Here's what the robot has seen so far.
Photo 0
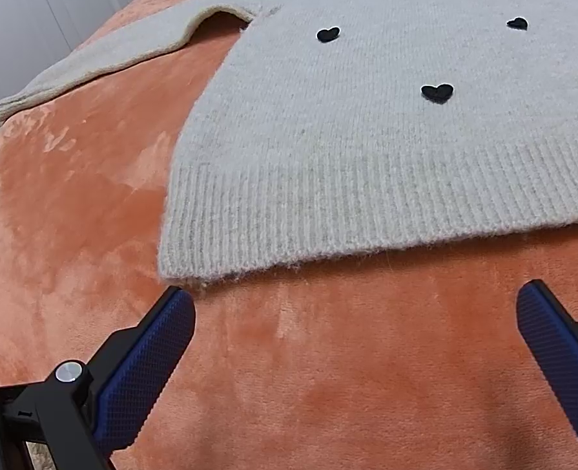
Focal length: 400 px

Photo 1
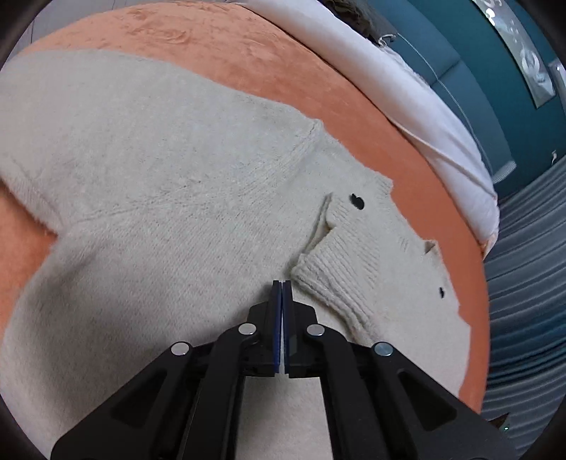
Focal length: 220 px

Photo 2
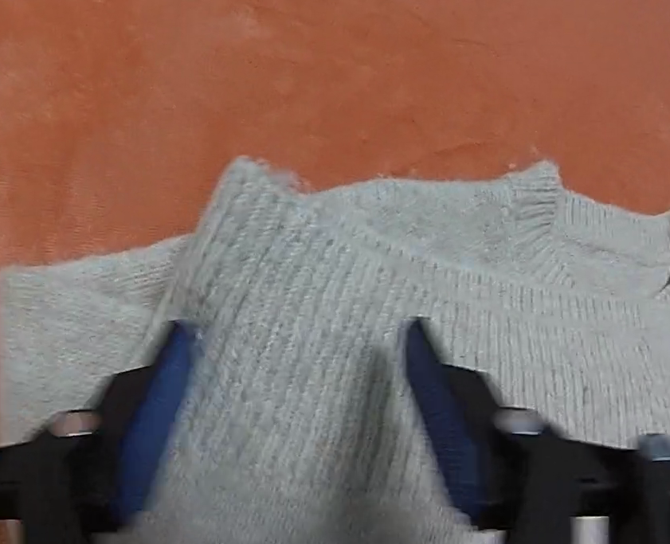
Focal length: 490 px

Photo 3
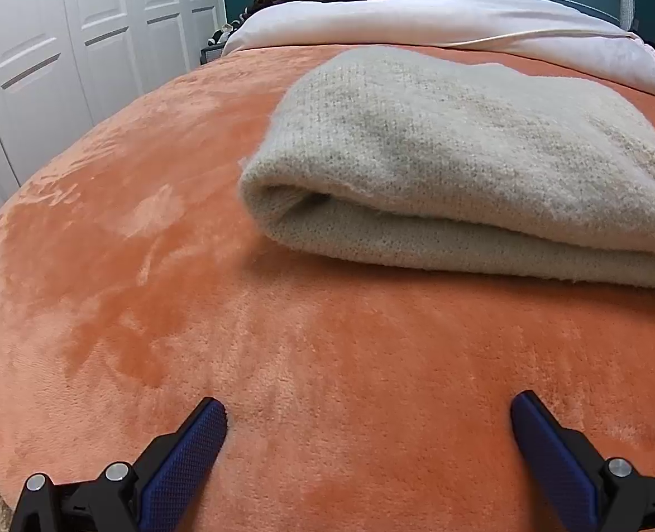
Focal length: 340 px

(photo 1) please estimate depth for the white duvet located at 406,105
484 millimeters
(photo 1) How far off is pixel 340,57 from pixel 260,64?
357 millimeters
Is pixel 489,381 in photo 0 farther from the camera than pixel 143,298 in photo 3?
no
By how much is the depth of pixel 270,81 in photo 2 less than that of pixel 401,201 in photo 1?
117 millimeters
